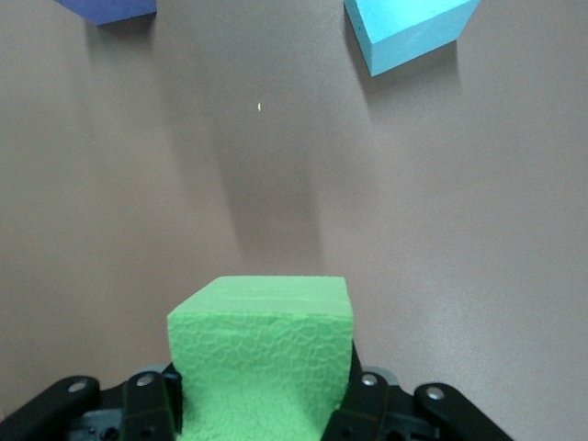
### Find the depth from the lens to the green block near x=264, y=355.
Approx. 11.1 centimeters.

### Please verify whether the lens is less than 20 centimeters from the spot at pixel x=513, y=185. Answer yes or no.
No.

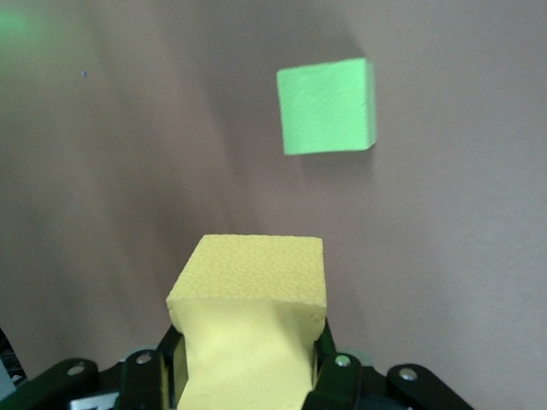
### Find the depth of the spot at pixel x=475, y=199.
Approx. 28.1 centimeters.

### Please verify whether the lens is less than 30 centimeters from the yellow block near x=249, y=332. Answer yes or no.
Yes.

